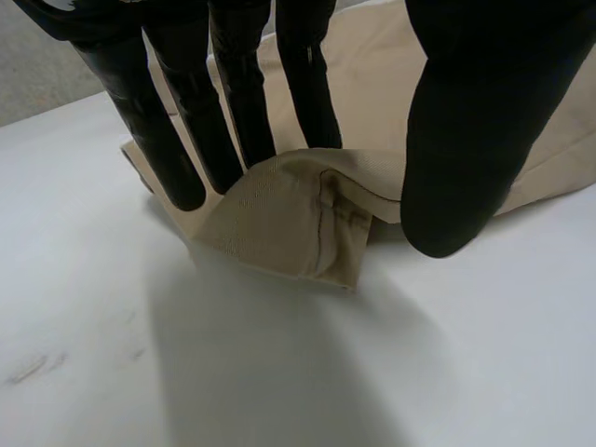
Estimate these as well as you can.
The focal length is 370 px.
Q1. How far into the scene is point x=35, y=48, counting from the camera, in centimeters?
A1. 54.9

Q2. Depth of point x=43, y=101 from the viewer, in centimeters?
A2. 58.4

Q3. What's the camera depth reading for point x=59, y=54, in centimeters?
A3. 56.4

